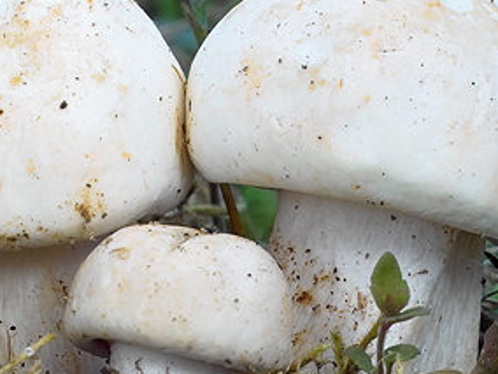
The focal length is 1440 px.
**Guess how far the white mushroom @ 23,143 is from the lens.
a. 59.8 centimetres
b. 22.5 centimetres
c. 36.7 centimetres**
b. 22.5 centimetres

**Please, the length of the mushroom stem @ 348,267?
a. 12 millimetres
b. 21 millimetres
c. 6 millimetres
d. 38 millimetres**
d. 38 millimetres

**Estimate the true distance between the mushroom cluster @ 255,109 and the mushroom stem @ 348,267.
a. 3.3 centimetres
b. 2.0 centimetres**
a. 3.3 centimetres

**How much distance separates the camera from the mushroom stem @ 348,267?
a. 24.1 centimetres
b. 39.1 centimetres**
a. 24.1 centimetres

